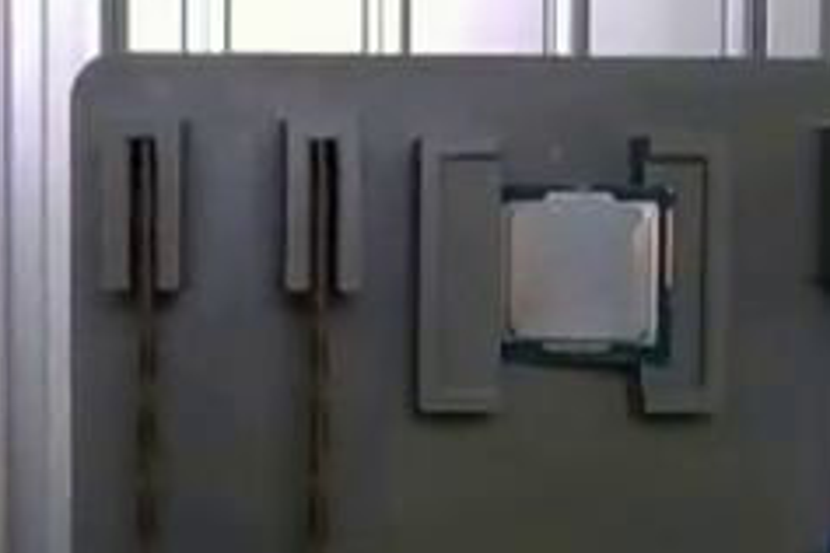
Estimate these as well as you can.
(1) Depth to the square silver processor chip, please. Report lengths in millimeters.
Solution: 287 mm
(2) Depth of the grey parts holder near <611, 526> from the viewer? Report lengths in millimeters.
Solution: 298 mm
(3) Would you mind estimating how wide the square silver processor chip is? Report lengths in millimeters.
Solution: 31 mm
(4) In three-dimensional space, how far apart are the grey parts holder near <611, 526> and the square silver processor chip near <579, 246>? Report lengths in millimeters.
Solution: 62 mm
